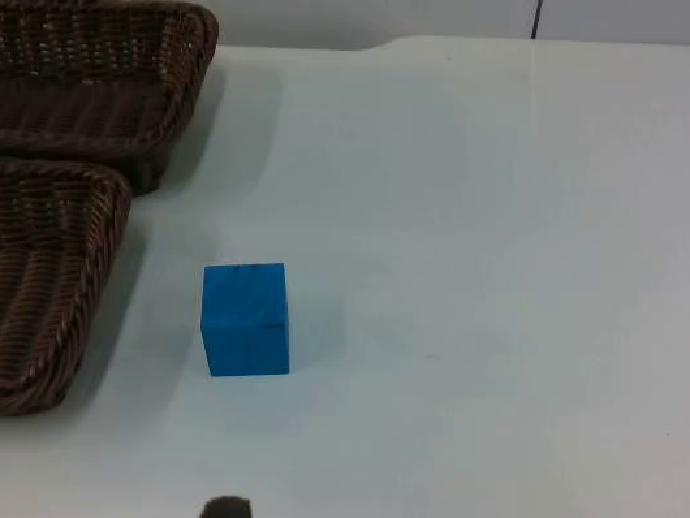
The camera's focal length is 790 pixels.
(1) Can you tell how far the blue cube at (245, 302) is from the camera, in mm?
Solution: Roughly 461 mm
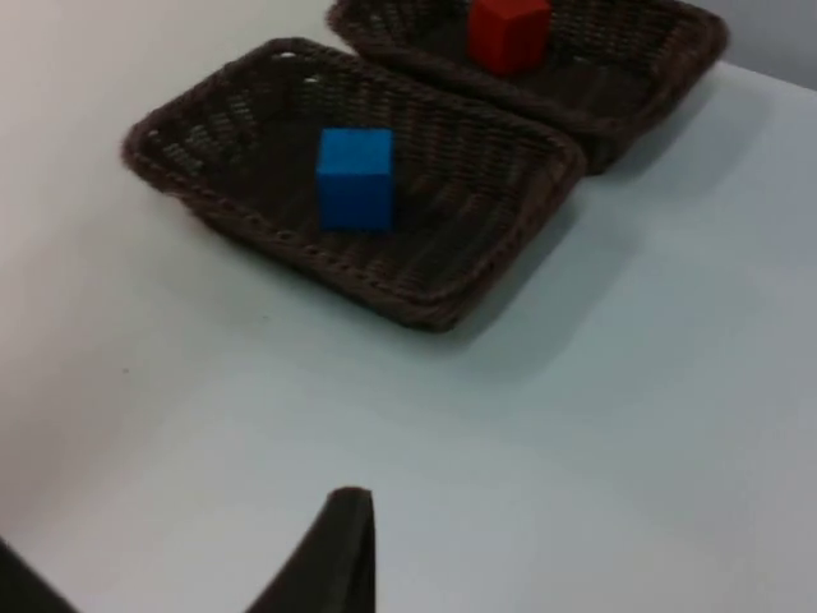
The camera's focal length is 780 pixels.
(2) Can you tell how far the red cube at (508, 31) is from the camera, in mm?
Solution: Roughly 636 mm
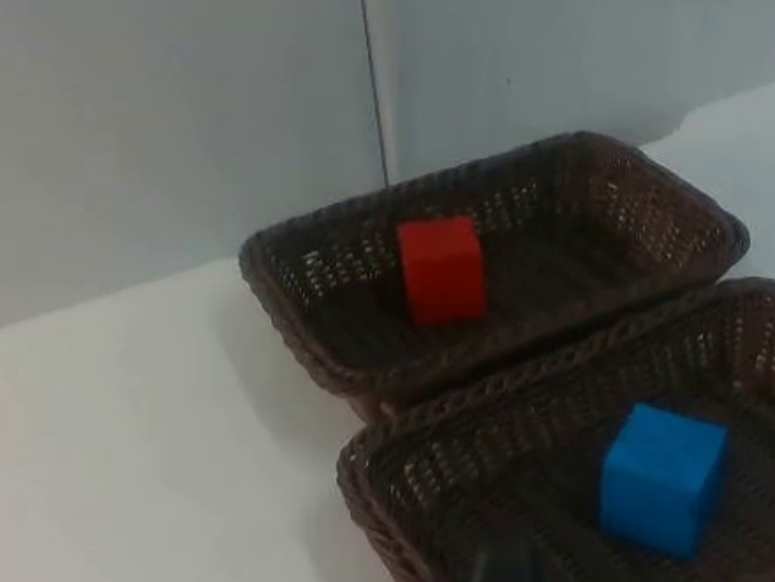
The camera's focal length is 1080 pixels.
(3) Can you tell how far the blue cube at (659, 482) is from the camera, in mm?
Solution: Roughly 522 mm
